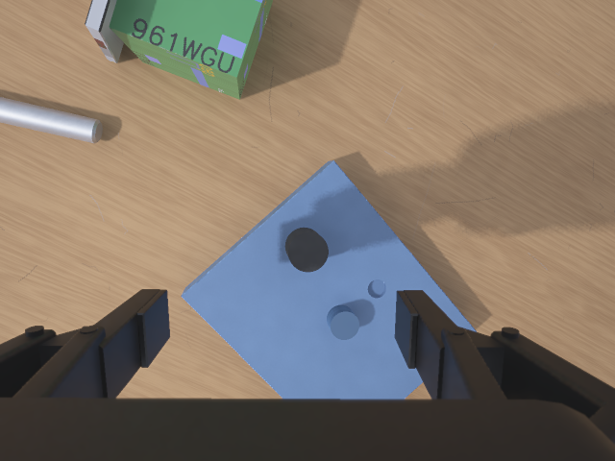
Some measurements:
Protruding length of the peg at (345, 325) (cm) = 1.2 centimeters
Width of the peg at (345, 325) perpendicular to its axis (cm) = 1.6 centimeters
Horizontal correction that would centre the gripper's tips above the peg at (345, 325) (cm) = 4.5 centimeters
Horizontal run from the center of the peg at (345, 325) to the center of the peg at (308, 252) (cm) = 4.6 centimeters
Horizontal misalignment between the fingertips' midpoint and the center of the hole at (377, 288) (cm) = 5.8 centimeters
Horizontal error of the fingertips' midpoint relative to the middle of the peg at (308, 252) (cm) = 2.2 centimeters
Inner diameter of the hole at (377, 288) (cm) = 1.1 centimeters
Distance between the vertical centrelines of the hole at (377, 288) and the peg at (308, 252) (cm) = 4.8 centimeters
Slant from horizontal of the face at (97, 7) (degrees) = 11 degrees
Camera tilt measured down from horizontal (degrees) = 79 degrees
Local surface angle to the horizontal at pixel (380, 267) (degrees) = 0 degrees
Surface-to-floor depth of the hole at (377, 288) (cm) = 0.3 centimeters
